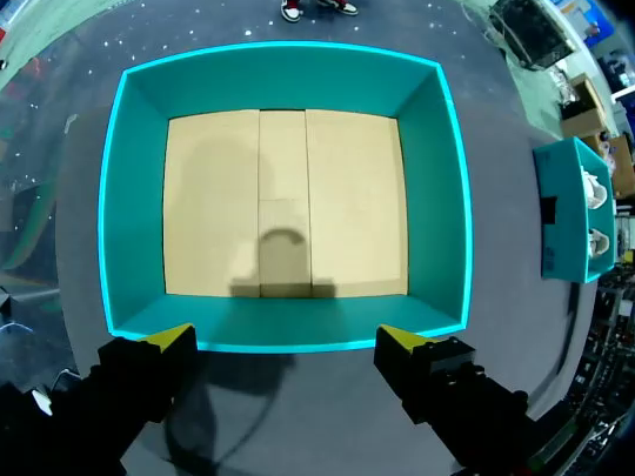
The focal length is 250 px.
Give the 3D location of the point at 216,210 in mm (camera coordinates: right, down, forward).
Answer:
(-136, -37, 318)

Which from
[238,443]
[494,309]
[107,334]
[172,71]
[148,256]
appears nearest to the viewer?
[172,71]

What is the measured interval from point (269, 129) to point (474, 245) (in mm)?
380

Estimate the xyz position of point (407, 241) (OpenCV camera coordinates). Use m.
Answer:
(0.133, 0.005, 0.351)

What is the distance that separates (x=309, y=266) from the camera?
332mm

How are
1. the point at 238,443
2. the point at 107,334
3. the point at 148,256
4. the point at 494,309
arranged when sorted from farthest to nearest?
the point at 494,309 > the point at 238,443 > the point at 107,334 > the point at 148,256

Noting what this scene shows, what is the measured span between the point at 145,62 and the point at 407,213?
21.29 inches

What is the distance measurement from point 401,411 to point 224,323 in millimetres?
371

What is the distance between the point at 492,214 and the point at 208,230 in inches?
18.77

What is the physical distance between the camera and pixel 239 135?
1.048 feet

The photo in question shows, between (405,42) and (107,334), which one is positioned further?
(405,42)

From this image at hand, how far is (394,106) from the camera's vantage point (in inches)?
12.43

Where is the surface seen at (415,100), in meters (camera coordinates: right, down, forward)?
(0.136, -0.184, 0.281)

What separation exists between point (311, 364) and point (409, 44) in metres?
0.602

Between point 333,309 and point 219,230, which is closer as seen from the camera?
point 333,309

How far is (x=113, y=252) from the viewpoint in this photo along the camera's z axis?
0.629 feet

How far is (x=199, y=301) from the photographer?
0.293 m

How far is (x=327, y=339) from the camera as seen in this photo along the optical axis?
20.9 cm

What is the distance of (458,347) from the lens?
0.071 m

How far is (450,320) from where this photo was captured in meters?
0.232

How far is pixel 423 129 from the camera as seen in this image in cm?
27.8

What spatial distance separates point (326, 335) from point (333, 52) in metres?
0.285

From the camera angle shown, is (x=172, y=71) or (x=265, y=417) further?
(x=265, y=417)
